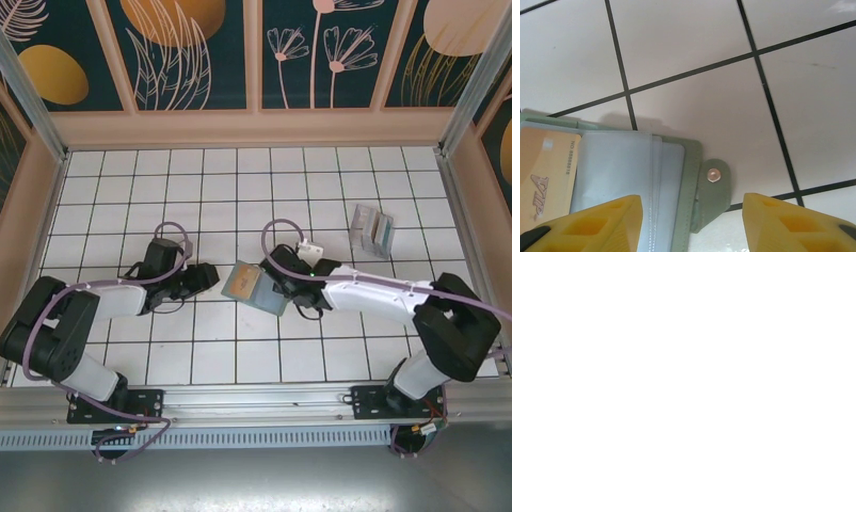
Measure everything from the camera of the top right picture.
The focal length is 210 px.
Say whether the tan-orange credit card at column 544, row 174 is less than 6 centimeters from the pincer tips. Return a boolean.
false

